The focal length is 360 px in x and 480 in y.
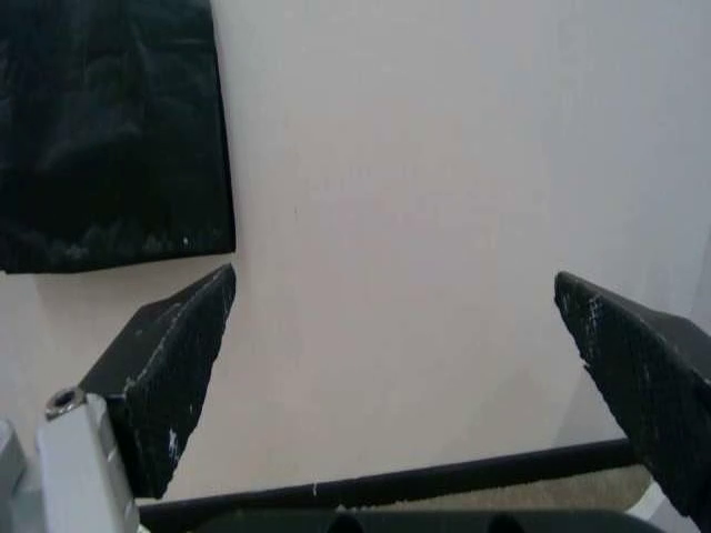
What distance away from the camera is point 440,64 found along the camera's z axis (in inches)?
20.08

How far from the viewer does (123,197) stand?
44.7 centimetres

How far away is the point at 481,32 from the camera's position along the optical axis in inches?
19.90

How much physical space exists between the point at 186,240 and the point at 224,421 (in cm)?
26.7

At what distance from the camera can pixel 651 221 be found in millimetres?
608

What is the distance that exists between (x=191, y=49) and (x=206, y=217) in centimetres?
15.7

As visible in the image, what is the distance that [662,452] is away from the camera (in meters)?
0.08

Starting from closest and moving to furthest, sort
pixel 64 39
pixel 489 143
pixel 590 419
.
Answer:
pixel 64 39, pixel 489 143, pixel 590 419

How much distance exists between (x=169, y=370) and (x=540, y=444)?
0.79m

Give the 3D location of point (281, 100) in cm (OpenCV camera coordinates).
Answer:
(-9.7, -17.9, 50.1)

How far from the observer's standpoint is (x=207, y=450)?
0.63m

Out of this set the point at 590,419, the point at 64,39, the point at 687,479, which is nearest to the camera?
the point at 687,479

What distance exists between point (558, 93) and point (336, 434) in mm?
557

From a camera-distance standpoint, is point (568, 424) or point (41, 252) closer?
point (41, 252)

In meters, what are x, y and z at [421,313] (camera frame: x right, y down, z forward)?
(0.120, 0.055, 0.603)

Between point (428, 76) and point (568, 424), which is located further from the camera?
point (568, 424)

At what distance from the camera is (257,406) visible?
0.62 m

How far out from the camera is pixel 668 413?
0.08 metres

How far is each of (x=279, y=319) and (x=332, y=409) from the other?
0.520ft

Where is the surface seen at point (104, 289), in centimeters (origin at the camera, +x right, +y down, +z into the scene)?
(-37.5, 2.2, 54.1)

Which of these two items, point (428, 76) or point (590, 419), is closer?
point (428, 76)

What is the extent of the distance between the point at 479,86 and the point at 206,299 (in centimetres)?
52.7

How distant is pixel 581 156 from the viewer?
56.6 cm
